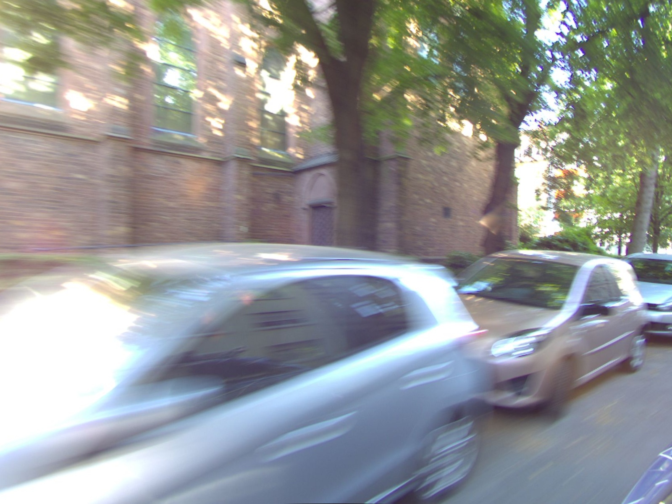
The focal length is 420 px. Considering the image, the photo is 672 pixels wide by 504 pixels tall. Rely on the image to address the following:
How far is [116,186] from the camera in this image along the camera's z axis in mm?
14821

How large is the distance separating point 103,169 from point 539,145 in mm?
17357

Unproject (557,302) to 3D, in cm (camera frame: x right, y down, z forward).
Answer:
(223, 49, 420)

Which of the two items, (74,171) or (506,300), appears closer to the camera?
(506,300)

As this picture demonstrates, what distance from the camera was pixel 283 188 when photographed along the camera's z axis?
2067 cm

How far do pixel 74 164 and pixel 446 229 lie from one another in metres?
16.4

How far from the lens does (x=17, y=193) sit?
14.0 meters

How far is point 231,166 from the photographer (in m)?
17.9

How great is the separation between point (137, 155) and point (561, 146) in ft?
54.8

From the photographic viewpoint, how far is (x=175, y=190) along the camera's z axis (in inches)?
682

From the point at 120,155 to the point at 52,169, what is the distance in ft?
7.57

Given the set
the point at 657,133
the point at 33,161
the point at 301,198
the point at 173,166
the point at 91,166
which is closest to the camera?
the point at 657,133

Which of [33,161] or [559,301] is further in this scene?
[33,161]

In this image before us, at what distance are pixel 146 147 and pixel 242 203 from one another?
4218mm

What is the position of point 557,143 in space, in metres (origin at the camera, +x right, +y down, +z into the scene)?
(8.74, -4.10, 16.30)

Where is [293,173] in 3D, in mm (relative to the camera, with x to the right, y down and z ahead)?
(-2112, -3814, 20905)

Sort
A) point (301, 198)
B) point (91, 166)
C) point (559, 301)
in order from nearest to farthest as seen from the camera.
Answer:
point (559, 301) → point (91, 166) → point (301, 198)

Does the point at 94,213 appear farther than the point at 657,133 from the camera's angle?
Yes

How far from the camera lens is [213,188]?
60.3 ft

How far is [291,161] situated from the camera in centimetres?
2095

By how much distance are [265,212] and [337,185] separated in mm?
11986

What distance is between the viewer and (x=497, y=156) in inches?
479

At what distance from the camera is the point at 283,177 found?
67.7 feet
